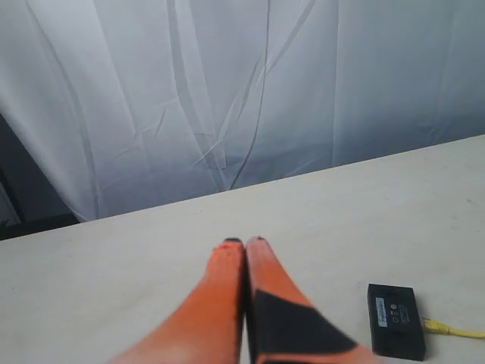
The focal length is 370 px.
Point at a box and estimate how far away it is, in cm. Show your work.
Pixel: (394, 319)
Opposite edges: (369, 325), (421, 320)
Size in the image = sqrt((421 - 369)**2 + (325 - 320)**2) = 52 px
Real size ~ 5.8 cm
Distance = focal length * real size / size in the image = 370 * 5.8 / 52 = 41.3 cm
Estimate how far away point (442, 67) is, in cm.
77.8
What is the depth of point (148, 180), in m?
0.76
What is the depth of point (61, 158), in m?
0.68
